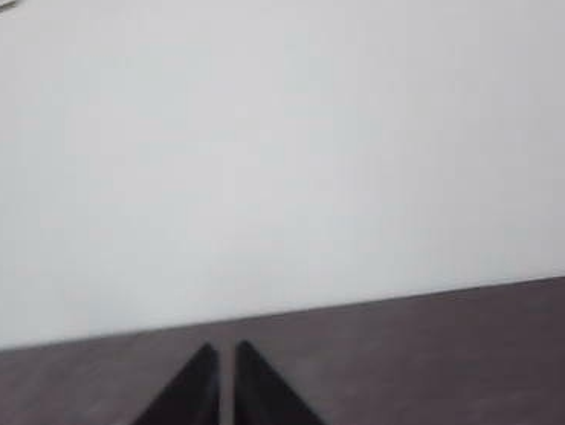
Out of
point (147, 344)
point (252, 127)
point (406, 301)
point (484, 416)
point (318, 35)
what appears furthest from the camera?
point (147, 344)

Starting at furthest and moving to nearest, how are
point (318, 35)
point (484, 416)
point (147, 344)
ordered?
1. point (147, 344)
2. point (318, 35)
3. point (484, 416)

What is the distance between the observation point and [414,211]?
789 mm

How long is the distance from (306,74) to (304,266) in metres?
0.241

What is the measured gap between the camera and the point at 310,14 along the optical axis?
2.333 ft

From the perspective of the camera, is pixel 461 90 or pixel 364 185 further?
pixel 364 185

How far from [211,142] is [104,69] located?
14.9cm

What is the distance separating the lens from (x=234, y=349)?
2.745 ft

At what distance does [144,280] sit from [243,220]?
169 mm

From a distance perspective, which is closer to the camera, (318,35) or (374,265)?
(318,35)

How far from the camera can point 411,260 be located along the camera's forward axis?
2.687ft

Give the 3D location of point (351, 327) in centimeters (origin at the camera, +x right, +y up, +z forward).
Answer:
(8.0, -13.4, 81.0)

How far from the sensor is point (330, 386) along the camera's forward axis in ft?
2.388

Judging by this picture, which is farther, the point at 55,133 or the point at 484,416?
the point at 55,133

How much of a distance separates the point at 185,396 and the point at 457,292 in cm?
75.2

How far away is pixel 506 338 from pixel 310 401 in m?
0.207

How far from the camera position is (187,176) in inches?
32.27

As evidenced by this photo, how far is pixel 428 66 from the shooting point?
715 mm

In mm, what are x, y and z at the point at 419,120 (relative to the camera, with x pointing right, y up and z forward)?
(143, 98, 741)

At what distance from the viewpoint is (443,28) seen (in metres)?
0.696

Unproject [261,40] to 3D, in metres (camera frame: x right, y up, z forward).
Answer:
(-0.022, 0.183, 0.731)

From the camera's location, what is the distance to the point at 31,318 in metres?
0.955

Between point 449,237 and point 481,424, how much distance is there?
0.232 metres
